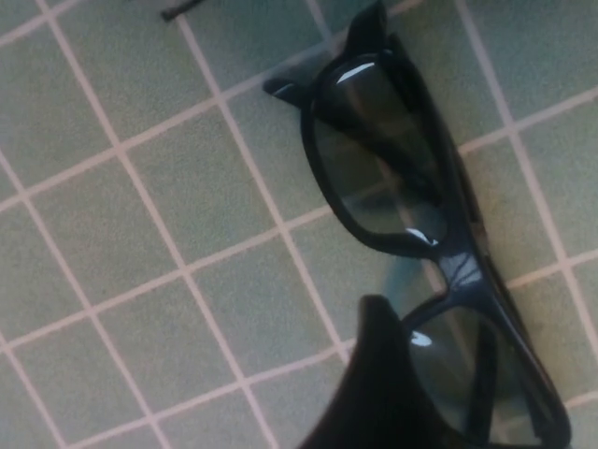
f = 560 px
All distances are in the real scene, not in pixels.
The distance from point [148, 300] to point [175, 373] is 30 mm.
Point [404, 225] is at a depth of 189 mm.
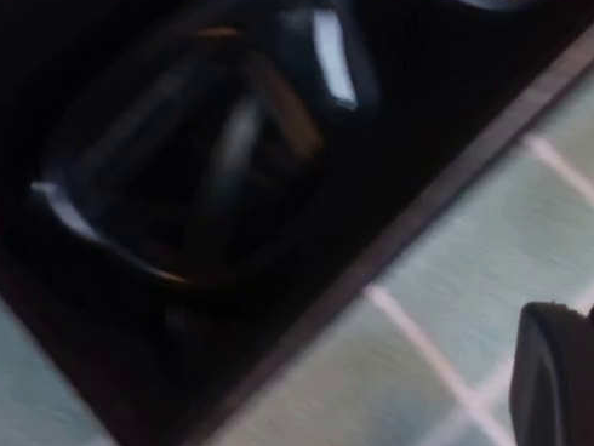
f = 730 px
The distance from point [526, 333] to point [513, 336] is 41 mm.
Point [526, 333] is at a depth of 107 mm.
